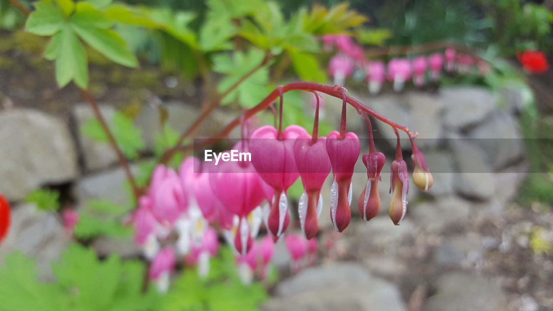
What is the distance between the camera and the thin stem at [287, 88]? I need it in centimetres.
11.1 cm
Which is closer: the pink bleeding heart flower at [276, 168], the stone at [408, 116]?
The pink bleeding heart flower
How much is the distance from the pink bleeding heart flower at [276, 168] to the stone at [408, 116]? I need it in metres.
0.565 m
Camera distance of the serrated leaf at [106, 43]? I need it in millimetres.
151 mm
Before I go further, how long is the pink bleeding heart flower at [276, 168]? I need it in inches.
1.2 in
